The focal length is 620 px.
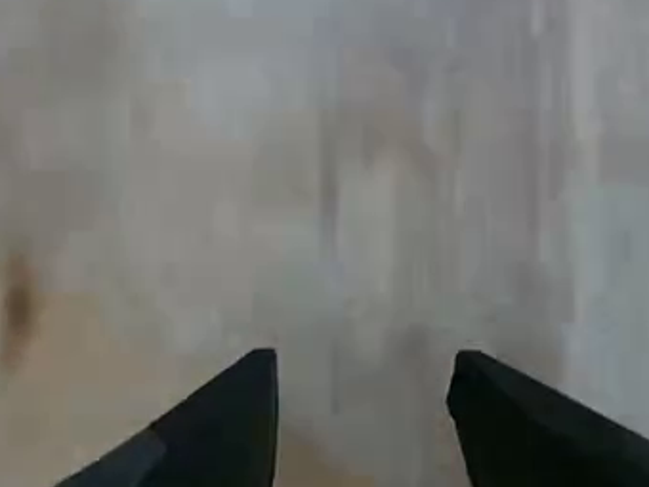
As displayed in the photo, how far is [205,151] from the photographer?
0.458 ft

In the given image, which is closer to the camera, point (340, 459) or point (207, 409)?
point (207, 409)

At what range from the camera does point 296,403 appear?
12.8 centimetres

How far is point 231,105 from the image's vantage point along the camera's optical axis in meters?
0.142

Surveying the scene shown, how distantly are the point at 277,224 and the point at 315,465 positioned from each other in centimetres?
5.2

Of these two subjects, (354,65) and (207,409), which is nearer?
(207,409)

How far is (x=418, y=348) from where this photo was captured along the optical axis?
13.0cm

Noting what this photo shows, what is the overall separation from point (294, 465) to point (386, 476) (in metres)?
0.019

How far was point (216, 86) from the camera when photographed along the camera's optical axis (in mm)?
143

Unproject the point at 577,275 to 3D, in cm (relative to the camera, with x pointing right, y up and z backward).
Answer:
(5.4, -0.7, -13.3)

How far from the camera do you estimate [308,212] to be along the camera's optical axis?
13.6 cm

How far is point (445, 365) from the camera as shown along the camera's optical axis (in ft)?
0.424

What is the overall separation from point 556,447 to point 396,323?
0.203 ft

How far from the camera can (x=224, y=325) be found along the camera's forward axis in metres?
0.131

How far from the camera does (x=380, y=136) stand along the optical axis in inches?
5.51

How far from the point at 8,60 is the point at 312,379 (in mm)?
102

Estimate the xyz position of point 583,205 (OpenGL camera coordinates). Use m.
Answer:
(0.057, 0.008, -0.136)

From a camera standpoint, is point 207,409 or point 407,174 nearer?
point 207,409

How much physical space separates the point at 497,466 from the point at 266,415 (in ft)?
0.111

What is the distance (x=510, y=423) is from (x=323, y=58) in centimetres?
9.4

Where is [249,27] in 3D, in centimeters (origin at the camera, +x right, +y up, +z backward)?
(-1.8, 5.0, -14.6)
